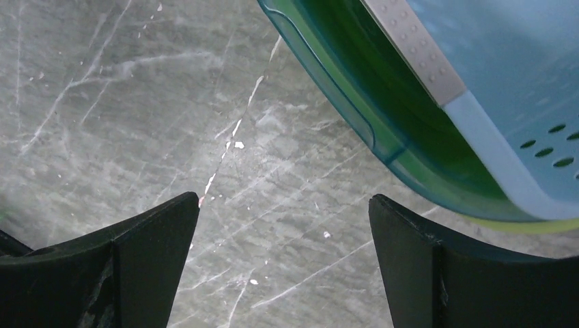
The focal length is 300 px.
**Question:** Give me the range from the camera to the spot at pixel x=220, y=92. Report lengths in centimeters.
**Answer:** approximately 25.1 cm

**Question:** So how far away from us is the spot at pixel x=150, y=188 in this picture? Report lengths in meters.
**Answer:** approximately 0.293 m

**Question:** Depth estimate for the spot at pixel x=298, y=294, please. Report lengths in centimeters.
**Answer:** approximately 29.4 cm

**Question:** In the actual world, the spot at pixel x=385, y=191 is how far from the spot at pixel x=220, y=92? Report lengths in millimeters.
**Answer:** approximately 162 mm

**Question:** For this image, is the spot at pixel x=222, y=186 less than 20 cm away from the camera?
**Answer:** no

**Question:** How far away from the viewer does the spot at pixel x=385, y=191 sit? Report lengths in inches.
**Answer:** approximately 9.8 in

